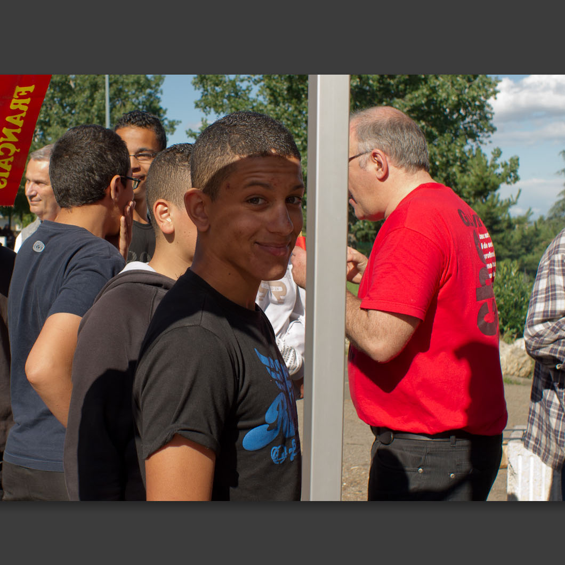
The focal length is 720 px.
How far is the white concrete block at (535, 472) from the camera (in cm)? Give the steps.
Endpoints: (518, 439), (518, 501)
True size ≈ 33.2 cm
Size in pixels = 501 − 439 = 62 px
Depth = focal length × true size / size in pixels = 720 × 33.2 / 62 = 385.5 cm
